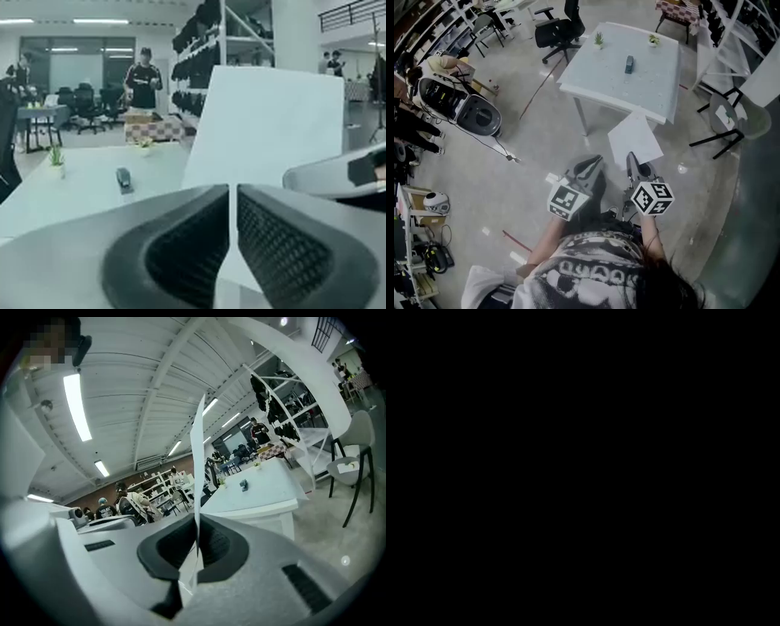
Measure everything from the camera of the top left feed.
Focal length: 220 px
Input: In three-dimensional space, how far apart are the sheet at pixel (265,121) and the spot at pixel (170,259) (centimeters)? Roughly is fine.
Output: About 16 centimeters
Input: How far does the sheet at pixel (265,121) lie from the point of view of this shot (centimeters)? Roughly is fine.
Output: About 20 centimeters
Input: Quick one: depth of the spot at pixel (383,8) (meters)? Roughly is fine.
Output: About 3.95 meters
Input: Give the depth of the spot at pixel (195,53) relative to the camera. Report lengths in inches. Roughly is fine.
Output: About 80 inches
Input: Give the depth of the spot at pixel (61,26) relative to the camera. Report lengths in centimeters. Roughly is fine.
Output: About 472 centimeters
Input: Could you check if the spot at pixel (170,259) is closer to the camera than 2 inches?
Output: No
